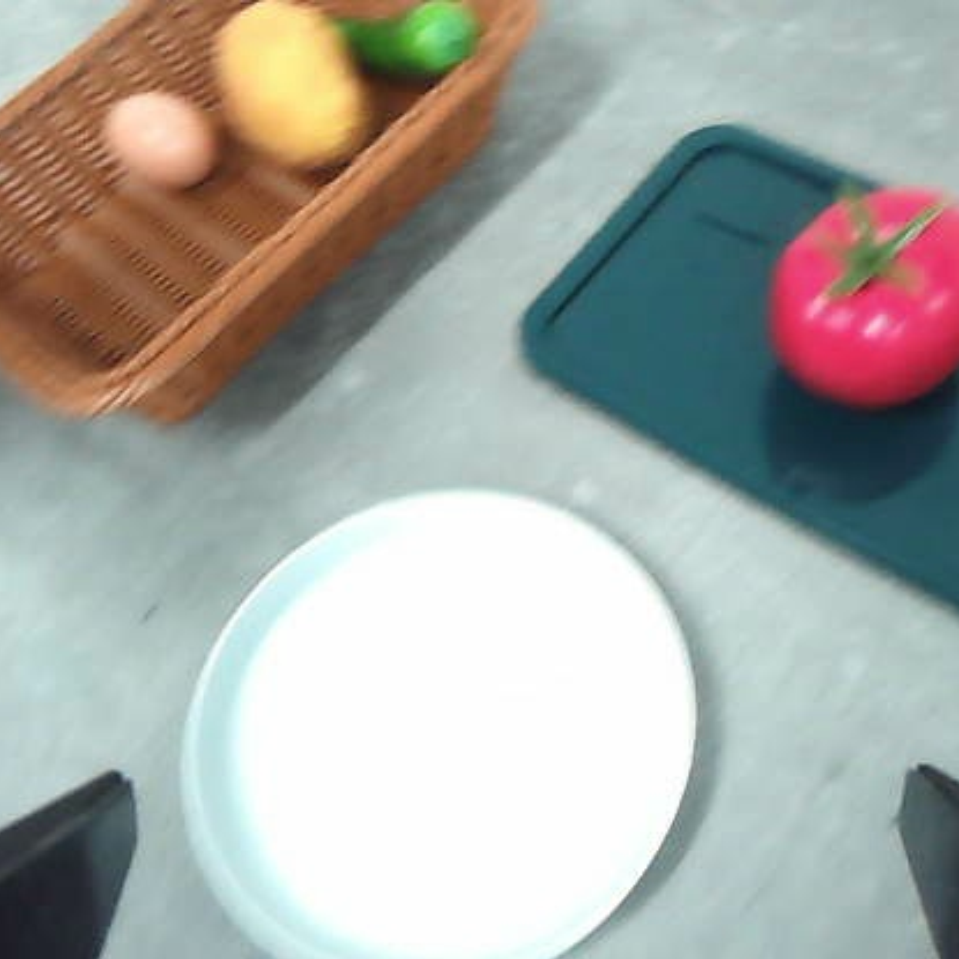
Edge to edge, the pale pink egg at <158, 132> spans 5.2 cm.
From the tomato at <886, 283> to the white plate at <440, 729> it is 22.8 cm.
